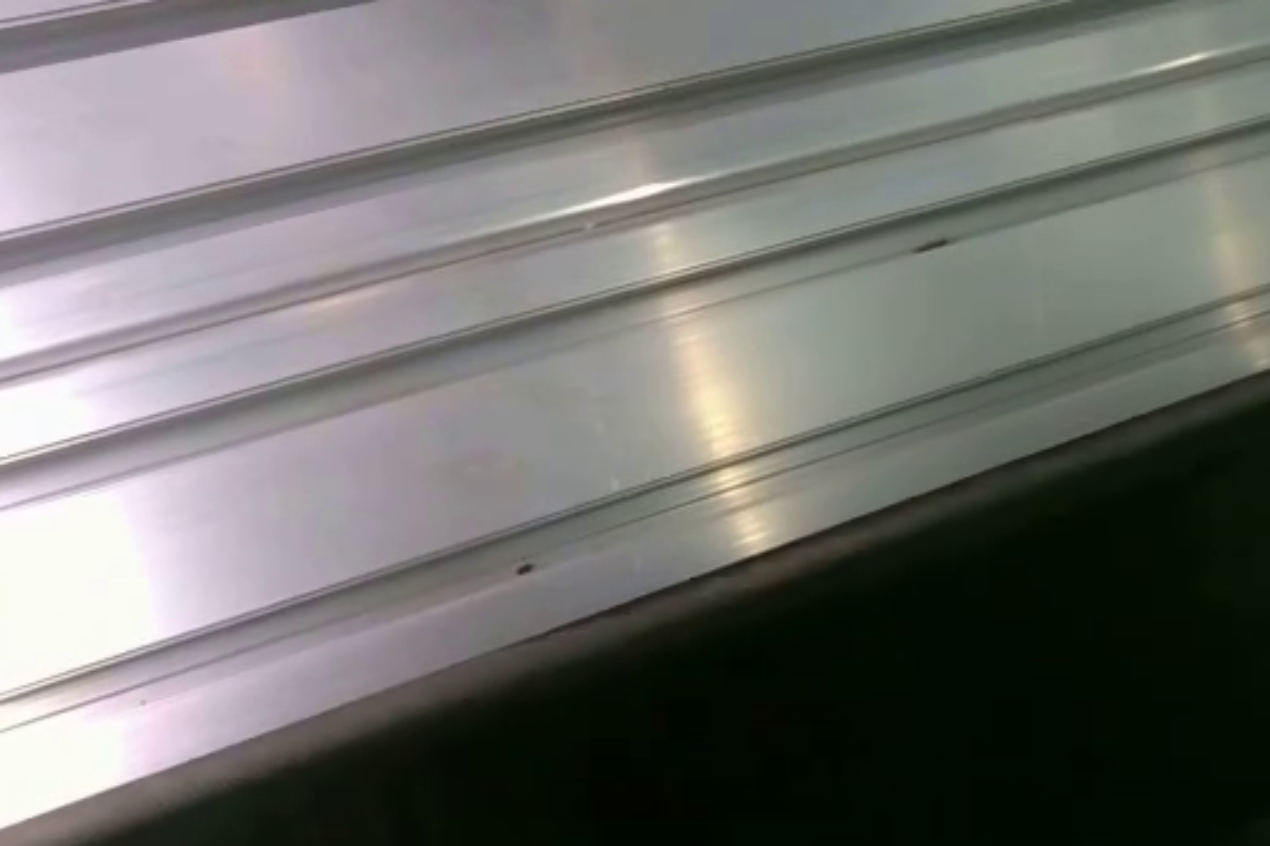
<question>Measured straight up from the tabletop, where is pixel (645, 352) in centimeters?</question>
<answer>0.0 centimeters</answer>
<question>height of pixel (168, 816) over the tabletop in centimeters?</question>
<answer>4.9 centimeters</answer>
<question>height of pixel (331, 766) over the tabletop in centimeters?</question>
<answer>3.9 centimeters</answer>
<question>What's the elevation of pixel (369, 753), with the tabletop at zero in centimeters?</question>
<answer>3.7 centimeters</answer>
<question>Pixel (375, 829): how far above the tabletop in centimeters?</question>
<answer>3.7 centimeters</answer>
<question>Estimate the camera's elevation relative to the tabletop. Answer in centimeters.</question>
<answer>19.4 centimeters</answer>
